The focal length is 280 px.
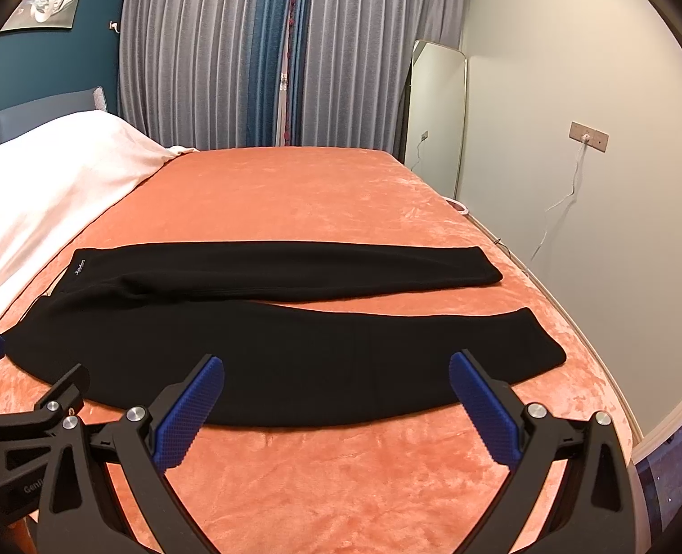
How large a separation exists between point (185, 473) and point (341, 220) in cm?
56.1

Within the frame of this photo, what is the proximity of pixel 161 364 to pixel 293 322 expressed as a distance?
175 mm

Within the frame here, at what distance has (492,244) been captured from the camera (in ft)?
1.99

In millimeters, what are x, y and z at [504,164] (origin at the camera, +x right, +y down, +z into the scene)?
(1048, -709, 1444)

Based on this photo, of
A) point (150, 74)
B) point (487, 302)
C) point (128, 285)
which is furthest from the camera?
point (150, 74)

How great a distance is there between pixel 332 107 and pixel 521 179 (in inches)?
53.60

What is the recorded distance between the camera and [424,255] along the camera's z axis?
0.52 metres

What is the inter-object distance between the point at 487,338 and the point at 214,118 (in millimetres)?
2192

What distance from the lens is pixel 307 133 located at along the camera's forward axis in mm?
1829

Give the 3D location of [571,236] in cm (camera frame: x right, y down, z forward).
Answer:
(112.6, -19.2, 100.3)

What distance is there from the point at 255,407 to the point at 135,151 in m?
1.20

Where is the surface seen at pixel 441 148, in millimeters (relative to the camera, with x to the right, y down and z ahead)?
(900, -1140, 2187)

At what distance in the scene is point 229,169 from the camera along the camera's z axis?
1000 mm

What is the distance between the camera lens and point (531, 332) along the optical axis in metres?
0.33

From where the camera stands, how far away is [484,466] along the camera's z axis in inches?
7.62

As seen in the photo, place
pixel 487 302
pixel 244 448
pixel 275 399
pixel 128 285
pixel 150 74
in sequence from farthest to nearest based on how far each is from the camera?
pixel 150 74, pixel 487 302, pixel 128 285, pixel 275 399, pixel 244 448

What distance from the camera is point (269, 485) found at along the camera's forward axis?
0.18 m

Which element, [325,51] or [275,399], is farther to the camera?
[325,51]

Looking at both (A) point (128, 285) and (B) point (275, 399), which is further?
(A) point (128, 285)

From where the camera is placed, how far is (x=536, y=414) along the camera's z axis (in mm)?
63

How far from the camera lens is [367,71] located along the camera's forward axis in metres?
1.59

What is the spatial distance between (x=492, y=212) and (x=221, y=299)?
1.82 m

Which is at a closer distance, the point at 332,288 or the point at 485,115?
the point at 332,288
